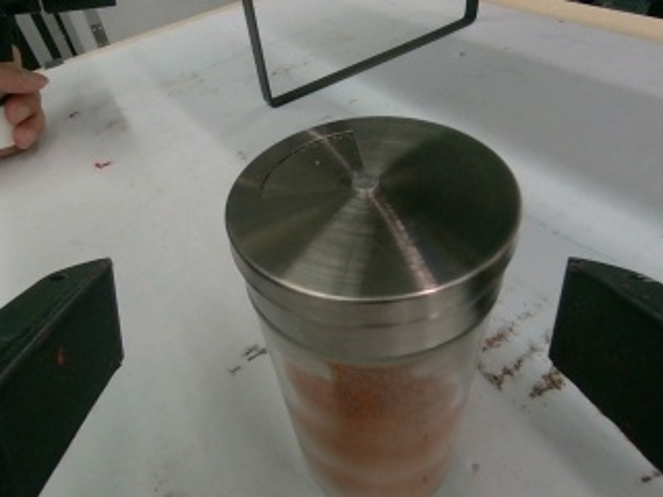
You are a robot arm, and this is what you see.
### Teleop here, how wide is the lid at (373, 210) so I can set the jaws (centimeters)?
Something like 4.2cm.

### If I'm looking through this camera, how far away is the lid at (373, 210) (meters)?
Approximately 0.072m.

